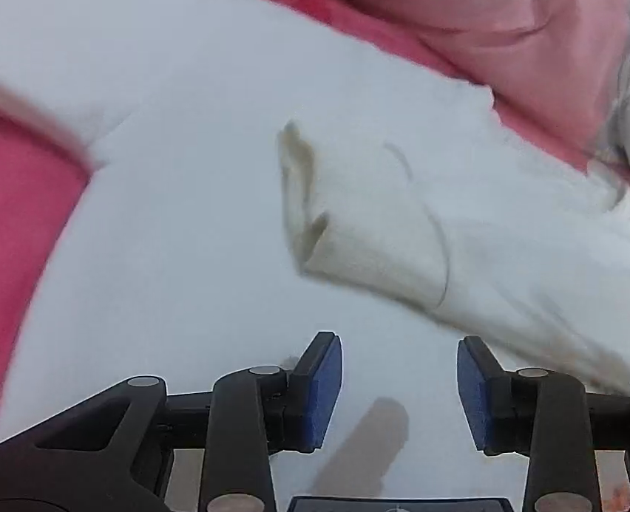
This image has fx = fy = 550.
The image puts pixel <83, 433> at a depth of 3.4 in.
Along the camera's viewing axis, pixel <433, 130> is 12.9 in out.
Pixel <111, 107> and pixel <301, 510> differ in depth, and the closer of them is pixel <301, 510>.
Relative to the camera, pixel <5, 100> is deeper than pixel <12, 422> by 1.8 in.
